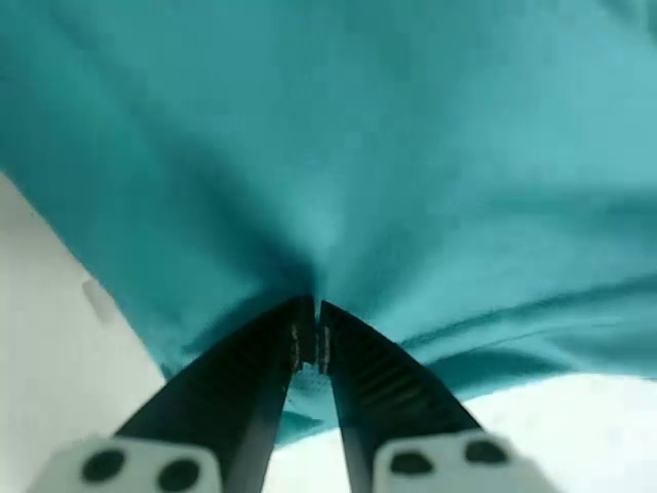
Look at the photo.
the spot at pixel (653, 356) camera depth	14.3 cm.
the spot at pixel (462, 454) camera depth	7.4 cm.
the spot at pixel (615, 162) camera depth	12.1 cm.
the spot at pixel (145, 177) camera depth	12.7 cm.
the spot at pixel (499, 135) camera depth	12.1 cm.
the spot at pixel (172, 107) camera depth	11.8 cm.
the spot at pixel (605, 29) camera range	11.0 cm.
